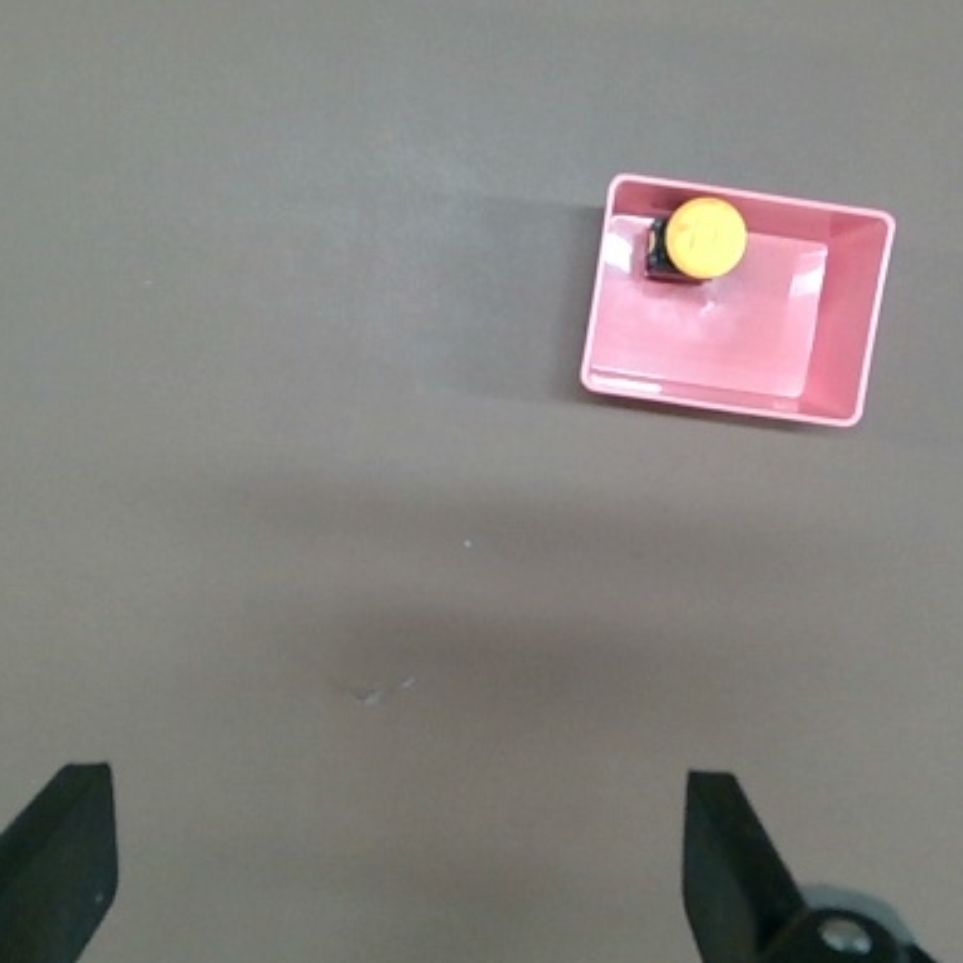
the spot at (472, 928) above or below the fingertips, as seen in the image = below
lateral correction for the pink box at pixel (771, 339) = right
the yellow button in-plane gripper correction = 127 millimeters to the right; 129 millimeters up
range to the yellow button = 476 millimeters
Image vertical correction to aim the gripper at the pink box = up
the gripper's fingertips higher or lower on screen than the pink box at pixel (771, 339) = lower
